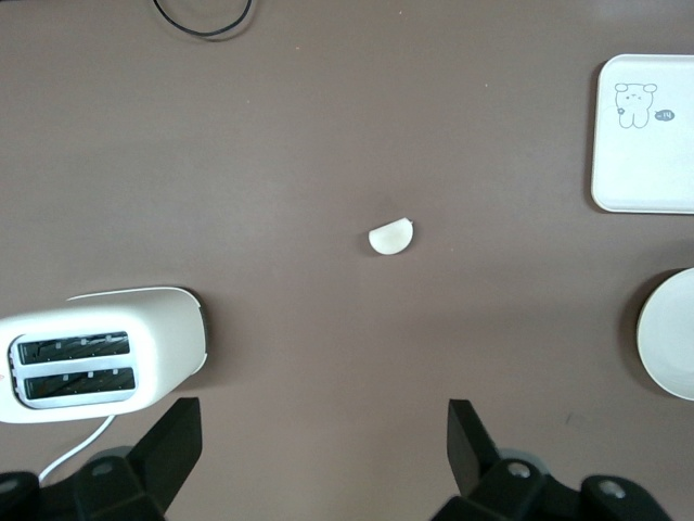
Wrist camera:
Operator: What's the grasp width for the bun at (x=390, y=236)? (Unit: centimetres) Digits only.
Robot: 4
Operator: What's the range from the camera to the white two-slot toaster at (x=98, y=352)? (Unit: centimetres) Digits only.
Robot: 52
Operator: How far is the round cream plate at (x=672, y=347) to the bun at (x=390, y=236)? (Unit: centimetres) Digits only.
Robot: 45
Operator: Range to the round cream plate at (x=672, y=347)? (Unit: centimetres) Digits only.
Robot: 62
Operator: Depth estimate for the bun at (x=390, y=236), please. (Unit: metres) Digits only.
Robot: 0.59
